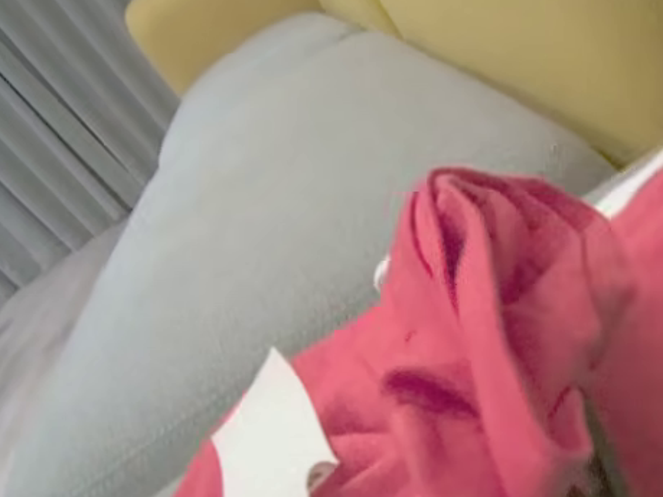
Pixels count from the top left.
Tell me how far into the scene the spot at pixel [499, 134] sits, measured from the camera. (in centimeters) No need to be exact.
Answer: around 57 cm
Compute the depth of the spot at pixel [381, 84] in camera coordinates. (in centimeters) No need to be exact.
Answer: around 92 cm
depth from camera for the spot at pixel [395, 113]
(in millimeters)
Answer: around 761 mm
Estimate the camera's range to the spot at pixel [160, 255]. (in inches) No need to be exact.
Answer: around 32 in
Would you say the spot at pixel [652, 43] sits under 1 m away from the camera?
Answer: yes
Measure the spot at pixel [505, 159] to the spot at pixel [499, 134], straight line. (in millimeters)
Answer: around 46 mm
